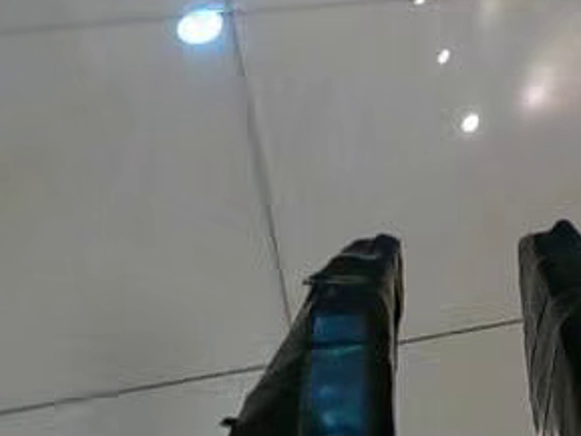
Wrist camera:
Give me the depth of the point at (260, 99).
107 centimetres.
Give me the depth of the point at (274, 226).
96 centimetres.
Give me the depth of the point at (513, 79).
110 centimetres.
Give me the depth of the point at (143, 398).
85 centimetres.
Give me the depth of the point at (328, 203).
97 centimetres.
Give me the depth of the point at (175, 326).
89 centimetres.
